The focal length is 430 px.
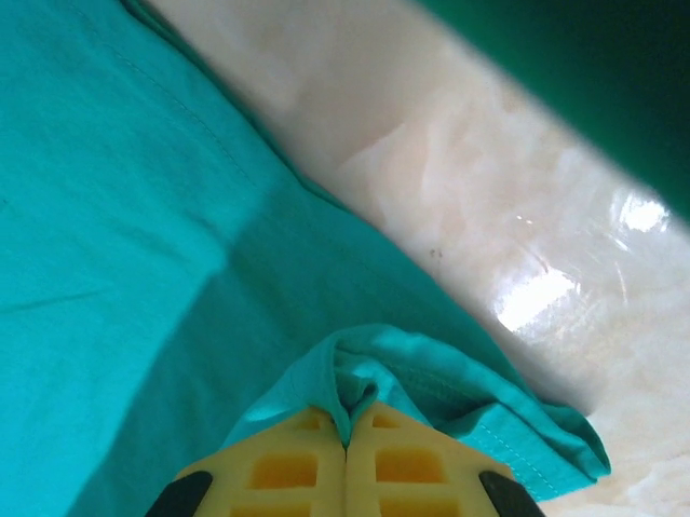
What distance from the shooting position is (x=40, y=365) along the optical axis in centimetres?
17.4

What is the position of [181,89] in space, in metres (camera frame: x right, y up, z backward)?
(-0.045, 0.047, -0.118)

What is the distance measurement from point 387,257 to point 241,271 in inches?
1.93

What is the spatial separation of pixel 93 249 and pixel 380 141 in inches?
4.13

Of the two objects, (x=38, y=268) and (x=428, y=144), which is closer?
(x=428, y=144)

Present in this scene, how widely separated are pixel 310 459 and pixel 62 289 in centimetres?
13.3

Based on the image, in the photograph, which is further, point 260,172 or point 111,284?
point 111,284

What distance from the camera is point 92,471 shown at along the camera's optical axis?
202 mm

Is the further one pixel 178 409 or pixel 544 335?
pixel 178 409

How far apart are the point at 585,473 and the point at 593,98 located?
0.123 meters

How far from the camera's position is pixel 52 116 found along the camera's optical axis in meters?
0.127

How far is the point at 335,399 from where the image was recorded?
79 mm

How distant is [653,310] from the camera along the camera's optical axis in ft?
0.411

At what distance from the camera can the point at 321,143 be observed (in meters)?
0.119

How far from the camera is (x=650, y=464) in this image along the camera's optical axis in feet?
0.500

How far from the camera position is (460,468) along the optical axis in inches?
2.48

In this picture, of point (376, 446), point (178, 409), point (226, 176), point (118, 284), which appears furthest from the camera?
point (178, 409)

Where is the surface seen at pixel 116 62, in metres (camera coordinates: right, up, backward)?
(-0.064, 0.055, -0.117)

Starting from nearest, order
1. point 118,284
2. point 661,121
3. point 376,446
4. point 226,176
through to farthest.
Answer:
point 376,446 < point 661,121 < point 226,176 < point 118,284

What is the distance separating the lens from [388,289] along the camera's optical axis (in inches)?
5.30

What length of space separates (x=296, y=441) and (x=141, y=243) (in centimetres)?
9.8

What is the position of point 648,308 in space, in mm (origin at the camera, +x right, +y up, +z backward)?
(90, -15, -125)

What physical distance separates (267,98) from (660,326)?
0.134 m
